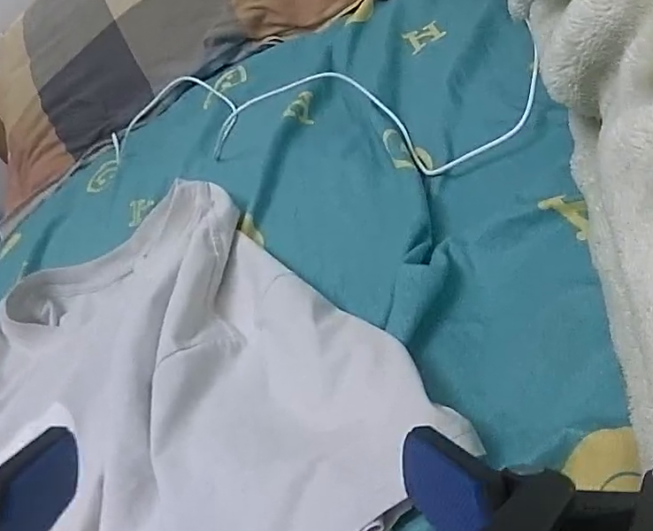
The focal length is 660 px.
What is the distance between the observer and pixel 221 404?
373 millimetres

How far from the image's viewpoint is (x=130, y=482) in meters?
0.338

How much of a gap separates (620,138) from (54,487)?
0.691 feet

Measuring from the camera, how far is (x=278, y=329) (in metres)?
0.398

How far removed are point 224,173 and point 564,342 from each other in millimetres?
403

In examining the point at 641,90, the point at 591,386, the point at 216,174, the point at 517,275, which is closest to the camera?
the point at 641,90

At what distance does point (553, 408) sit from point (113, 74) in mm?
840

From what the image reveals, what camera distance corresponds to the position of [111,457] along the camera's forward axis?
35.4cm

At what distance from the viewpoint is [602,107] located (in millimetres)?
270

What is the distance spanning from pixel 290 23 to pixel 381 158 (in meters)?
0.419

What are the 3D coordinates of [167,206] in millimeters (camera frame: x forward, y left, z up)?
(573, 141, 53)

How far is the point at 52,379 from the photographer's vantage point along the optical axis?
50.2 centimetres

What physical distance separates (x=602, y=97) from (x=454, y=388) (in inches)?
6.47

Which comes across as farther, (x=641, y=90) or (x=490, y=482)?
(x=641, y=90)

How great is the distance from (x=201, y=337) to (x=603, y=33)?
30.1cm

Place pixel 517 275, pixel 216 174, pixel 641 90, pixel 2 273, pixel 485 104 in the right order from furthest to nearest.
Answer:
pixel 2 273 > pixel 216 174 > pixel 485 104 > pixel 517 275 > pixel 641 90

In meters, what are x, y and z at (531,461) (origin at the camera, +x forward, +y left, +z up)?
(0.268, -0.091, -0.084)

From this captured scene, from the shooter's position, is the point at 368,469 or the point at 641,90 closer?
the point at 641,90

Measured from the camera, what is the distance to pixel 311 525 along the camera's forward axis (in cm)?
28.4

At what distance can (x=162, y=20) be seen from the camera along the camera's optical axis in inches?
35.92

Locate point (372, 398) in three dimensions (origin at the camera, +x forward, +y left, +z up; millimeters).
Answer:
(324, -24, -66)

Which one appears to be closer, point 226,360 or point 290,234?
point 226,360

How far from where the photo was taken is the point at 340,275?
44.1 centimetres
